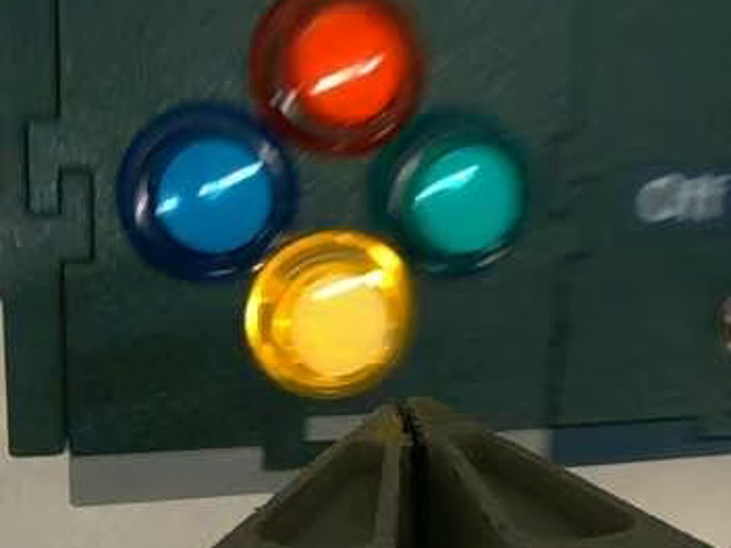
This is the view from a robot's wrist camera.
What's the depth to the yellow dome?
17.0 centimeters

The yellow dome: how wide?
3.3 centimeters

